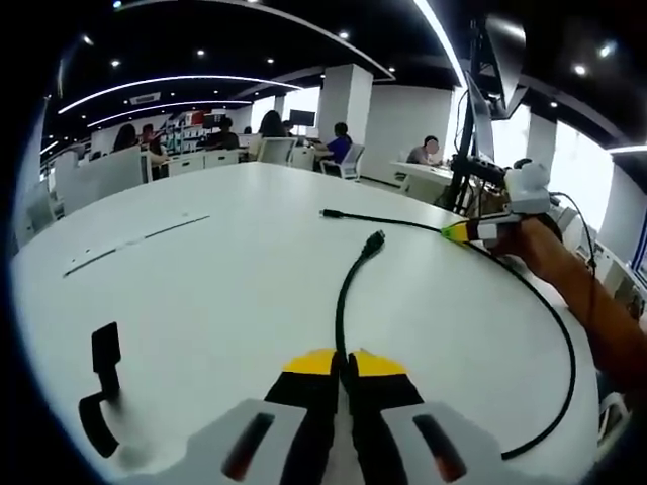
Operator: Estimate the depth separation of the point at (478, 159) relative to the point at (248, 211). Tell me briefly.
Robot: Roughly 7.1 centimeters farther from the camera.
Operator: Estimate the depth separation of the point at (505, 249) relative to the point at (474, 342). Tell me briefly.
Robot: Roughly 11.1 centimeters farther from the camera.
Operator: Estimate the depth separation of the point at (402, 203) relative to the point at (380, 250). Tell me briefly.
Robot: Roughly 21.9 centimeters farther from the camera.
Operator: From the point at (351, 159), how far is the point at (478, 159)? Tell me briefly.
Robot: Roughly 271.9 centimeters in a straight line.
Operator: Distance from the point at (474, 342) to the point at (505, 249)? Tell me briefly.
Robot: I'd say 19.5 centimeters.
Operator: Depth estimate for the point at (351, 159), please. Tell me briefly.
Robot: 289.5 centimeters from the camera.
